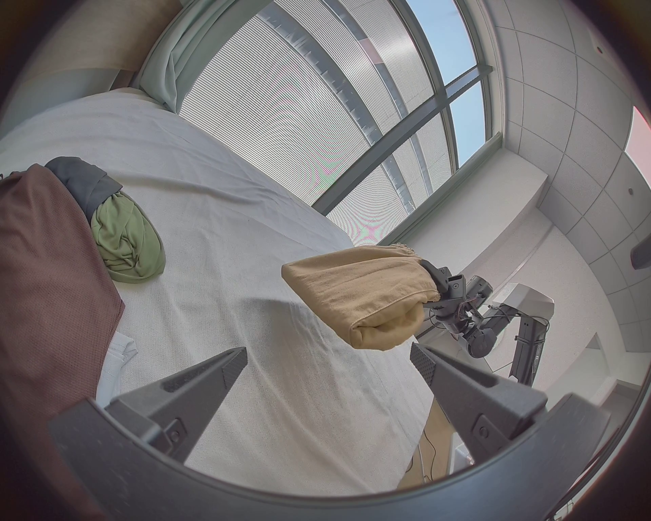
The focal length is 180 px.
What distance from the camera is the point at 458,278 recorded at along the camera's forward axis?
0.270m

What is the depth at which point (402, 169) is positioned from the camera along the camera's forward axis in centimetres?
150.1

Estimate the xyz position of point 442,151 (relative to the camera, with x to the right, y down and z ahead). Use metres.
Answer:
(1.318, -1.234, 1.540)

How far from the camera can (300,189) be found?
53.67 inches

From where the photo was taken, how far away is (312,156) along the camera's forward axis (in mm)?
1191

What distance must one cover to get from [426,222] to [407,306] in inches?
86.82

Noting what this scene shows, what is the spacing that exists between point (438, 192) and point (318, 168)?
4.992ft

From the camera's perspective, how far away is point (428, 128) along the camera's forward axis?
4.189 feet

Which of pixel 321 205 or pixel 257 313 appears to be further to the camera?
pixel 321 205

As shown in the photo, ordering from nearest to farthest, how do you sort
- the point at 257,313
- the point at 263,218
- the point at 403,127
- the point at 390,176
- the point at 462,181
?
the point at 257,313
the point at 263,218
the point at 403,127
the point at 390,176
the point at 462,181

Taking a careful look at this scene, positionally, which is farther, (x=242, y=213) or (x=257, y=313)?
(x=242, y=213)

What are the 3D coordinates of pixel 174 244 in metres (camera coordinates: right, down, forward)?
(-0.256, -0.028, 0.239)

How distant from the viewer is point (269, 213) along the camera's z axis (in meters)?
0.631

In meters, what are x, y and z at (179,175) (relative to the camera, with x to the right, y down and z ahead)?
(-0.372, -0.220, 0.339)

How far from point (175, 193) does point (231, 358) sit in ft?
1.358

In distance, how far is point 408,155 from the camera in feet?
4.634

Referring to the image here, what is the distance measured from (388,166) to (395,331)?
1643 millimetres

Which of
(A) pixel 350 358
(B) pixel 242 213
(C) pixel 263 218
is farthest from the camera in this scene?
(C) pixel 263 218

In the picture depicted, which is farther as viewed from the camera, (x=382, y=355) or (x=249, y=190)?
(x=249, y=190)

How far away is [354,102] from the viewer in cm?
98.3

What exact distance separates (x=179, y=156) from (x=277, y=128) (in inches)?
30.63

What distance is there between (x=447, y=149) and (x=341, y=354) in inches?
91.77

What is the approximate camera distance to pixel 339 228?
5.335 feet
